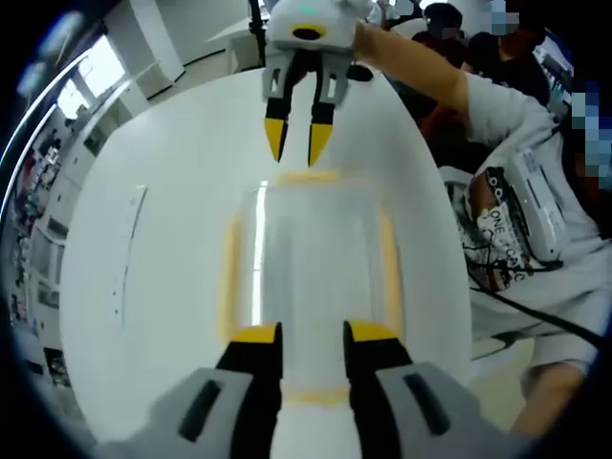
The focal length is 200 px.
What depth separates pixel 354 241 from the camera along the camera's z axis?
247 millimetres

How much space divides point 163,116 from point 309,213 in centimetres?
61.7

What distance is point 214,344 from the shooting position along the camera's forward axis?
0.685 feet

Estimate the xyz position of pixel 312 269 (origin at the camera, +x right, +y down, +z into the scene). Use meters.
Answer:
(0.003, 0.048, 0.238)

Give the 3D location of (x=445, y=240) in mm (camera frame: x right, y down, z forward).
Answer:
(189, 16, 235)

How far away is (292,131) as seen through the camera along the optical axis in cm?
33.0

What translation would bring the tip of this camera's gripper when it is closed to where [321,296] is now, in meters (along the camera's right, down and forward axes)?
(0.016, 0.028, 0.101)

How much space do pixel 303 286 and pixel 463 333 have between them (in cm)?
23.1

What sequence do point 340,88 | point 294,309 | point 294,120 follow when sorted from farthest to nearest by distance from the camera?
1. point 294,120
2. point 294,309
3. point 340,88

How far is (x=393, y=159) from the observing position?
292 mm

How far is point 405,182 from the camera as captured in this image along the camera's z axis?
0.899 feet

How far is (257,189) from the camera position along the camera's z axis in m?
0.287

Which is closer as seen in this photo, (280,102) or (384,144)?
(280,102)

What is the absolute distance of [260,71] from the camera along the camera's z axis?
0.471 m

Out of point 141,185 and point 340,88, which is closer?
point 340,88

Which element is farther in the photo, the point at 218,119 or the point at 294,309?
the point at 218,119

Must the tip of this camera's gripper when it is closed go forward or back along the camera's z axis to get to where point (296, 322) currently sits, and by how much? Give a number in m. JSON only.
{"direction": "forward", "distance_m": 0.091}

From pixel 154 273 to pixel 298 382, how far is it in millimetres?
272

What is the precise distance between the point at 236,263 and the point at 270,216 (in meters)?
0.077

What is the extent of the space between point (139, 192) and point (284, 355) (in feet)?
1.433

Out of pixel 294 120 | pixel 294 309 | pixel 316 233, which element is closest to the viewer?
pixel 294 309

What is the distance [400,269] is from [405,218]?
0.071 m

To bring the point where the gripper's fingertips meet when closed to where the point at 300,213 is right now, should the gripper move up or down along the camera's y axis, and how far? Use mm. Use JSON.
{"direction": "up", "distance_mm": 71}

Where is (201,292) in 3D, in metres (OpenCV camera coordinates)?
(-0.148, 0.086, 0.237)

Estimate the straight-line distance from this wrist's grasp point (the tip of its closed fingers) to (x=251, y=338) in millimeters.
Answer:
47

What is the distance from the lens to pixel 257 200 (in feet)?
0.920

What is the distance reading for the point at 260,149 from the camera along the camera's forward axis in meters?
0.320
